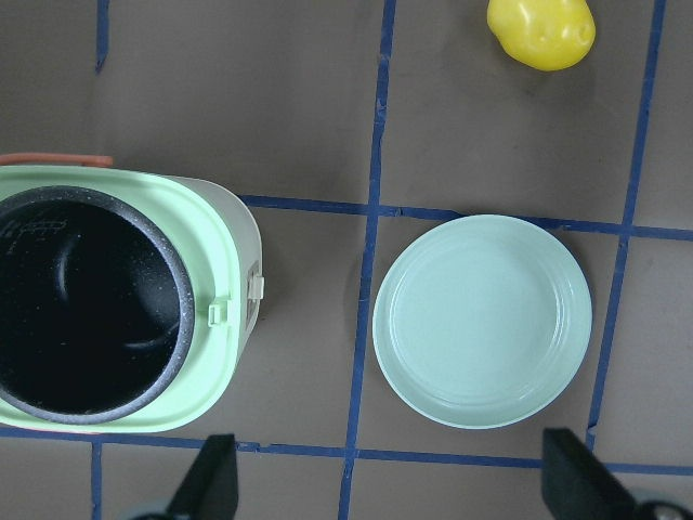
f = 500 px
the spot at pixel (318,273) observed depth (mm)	468
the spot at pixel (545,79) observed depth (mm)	446
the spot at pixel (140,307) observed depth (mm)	416
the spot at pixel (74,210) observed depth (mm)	344
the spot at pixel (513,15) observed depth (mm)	402
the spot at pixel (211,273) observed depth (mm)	286
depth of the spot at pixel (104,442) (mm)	485
